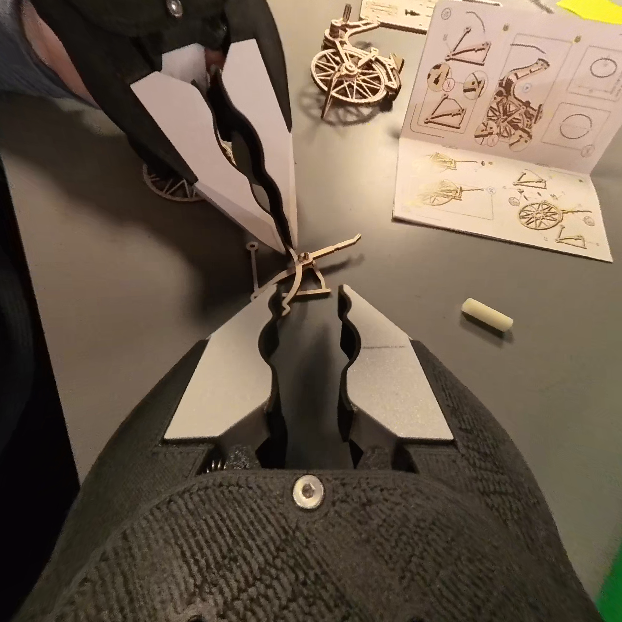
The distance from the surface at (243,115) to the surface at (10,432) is 0.29 meters.
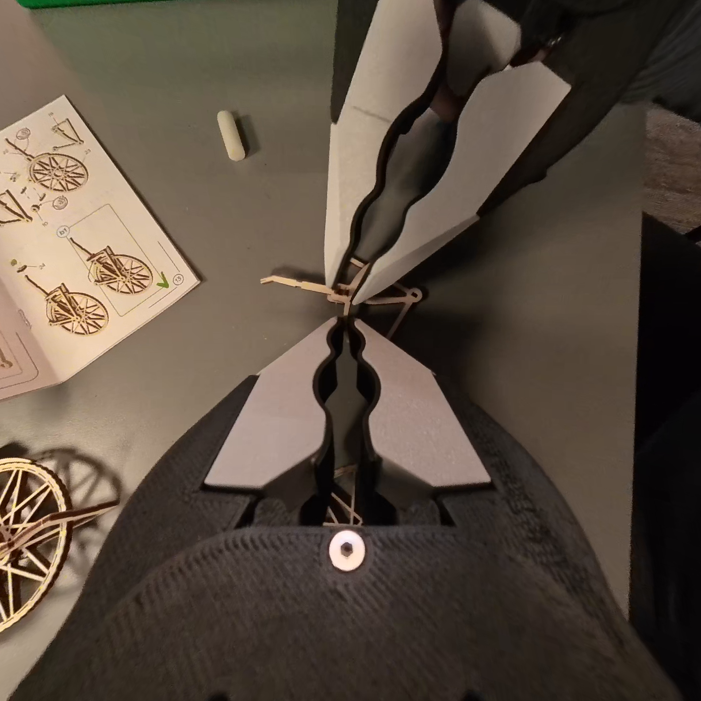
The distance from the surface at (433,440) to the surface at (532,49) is 0.13 meters.
